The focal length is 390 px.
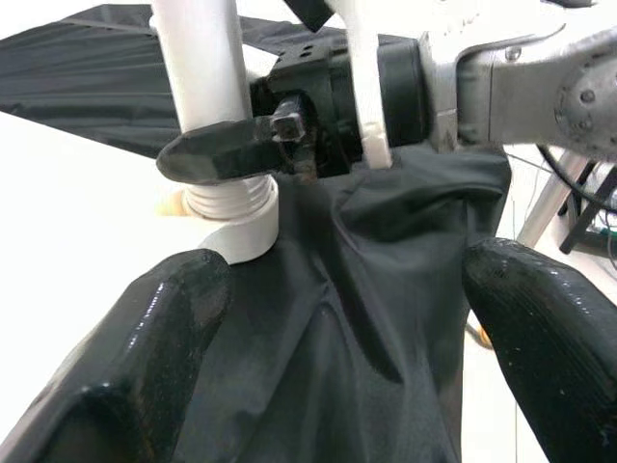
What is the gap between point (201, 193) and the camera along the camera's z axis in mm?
191

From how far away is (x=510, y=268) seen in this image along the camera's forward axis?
0.259 ft

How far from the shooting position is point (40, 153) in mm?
263

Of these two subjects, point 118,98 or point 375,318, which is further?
point 118,98

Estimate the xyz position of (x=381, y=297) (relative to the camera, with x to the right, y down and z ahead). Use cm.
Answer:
(3.7, 3.3, 19.3)

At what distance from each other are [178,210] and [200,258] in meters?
0.13

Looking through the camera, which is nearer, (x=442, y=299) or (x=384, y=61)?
(x=384, y=61)

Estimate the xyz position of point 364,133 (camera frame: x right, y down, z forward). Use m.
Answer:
(0.023, -0.041, 0.158)

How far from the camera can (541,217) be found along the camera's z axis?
2.443 ft

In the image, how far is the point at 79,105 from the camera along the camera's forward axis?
350 millimetres

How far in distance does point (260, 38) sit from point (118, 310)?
49.0 centimetres

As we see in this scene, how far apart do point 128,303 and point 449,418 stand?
140 mm

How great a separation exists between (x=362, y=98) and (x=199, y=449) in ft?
0.49

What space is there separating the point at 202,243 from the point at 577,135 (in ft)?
0.56

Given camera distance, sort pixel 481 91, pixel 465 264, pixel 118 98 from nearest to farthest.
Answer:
pixel 465 264
pixel 481 91
pixel 118 98

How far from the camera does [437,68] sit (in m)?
0.15

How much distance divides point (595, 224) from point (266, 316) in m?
1.24

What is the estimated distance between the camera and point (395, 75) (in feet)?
0.51

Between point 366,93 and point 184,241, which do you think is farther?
point 184,241

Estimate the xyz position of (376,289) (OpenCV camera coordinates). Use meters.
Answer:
(0.035, 0.029, 0.196)

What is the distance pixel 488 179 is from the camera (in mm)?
262

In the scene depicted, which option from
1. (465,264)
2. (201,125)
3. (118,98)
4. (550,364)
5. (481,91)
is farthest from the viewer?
(118,98)

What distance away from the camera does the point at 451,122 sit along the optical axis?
6.28 inches
